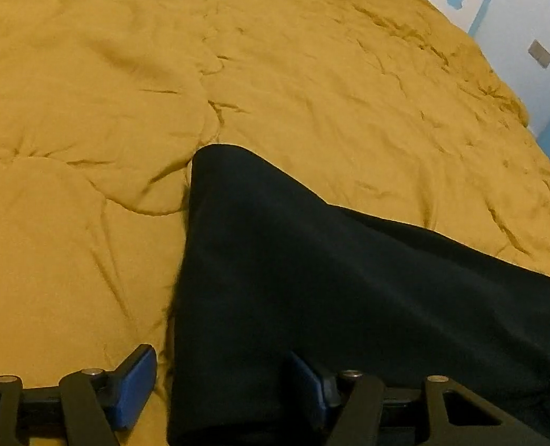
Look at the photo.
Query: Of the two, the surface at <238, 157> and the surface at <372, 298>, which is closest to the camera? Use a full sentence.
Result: In the depth comparison of the surface at <238, 157> and the surface at <372, 298>, the closer one is the surface at <372, 298>.
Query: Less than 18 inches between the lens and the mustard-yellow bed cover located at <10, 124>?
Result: Yes.
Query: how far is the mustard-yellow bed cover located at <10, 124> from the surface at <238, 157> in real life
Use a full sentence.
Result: The surface at <238, 157> and the mustard-yellow bed cover located at <10, 124> sit about 5.1 inches from each other.
